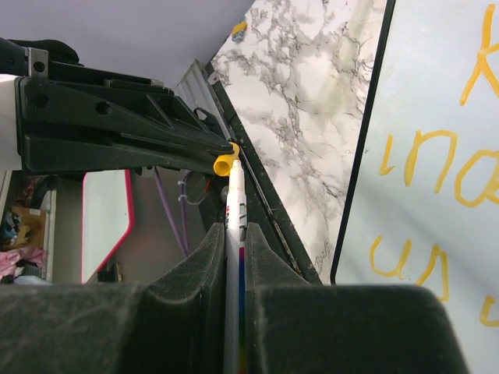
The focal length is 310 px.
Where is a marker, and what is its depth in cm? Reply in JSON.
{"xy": [236, 220], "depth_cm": 14.1}
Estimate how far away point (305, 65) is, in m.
0.461
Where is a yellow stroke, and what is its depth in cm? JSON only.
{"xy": [482, 66], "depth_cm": 16.8}
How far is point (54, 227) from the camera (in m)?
2.028
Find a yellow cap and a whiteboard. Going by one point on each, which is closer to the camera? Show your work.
Yellow cap: pixel (222, 165), depth ≈ 19.1 cm
Whiteboard: pixel (419, 225), depth ≈ 21.7 cm
Depths: 19.1 < 21.7
Answer: yellow cap
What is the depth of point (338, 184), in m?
0.374
